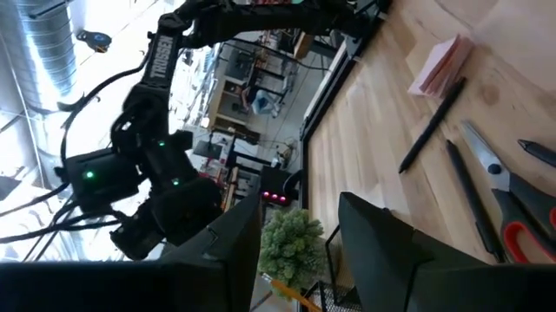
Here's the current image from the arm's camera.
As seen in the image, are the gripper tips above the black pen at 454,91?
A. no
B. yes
A. no
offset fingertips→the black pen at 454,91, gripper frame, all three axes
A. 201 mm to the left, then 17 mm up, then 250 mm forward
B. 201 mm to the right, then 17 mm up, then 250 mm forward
B. 201 mm to the right, then 17 mm up, then 250 mm forward
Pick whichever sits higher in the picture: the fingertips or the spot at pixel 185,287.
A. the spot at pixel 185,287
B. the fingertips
B. the fingertips
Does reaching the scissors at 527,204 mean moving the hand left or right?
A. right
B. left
A. right
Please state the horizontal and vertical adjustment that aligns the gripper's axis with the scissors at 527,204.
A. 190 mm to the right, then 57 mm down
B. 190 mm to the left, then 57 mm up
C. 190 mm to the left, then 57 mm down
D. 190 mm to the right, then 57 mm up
A. 190 mm to the right, then 57 mm down
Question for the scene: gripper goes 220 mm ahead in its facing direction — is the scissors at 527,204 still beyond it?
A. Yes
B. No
B. No
